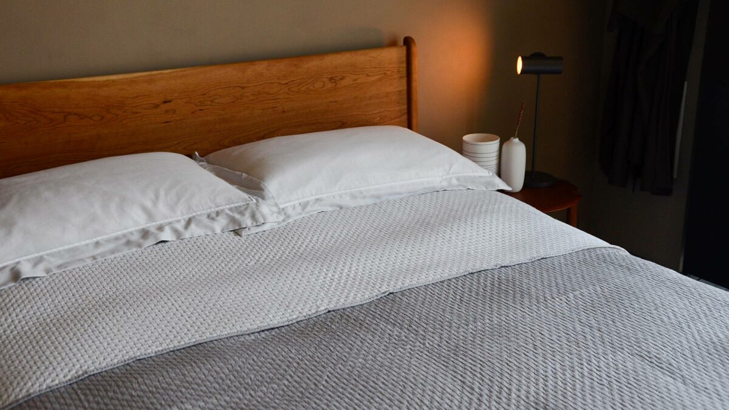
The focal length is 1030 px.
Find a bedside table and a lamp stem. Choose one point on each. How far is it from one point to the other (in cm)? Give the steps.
Bedside table: at (551, 199), depth ≈ 290.6 cm
Lamp stem: at (536, 126), depth ≈ 300.1 cm
Offset in the image plane ≈ 21.6 cm
Depth offset = 300.1 - 290.6 = 9.5 cm
Total distance = √(offset in the image plane² + depth offset²) = √(21.6² + 9.5²) = 23.6 cm
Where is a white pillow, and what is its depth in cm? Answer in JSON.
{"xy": [349, 167], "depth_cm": 253.5}
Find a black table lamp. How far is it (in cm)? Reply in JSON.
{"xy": [538, 68], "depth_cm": 294.8}
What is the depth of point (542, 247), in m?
2.262
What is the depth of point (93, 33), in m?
2.608
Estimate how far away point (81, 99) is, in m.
2.581
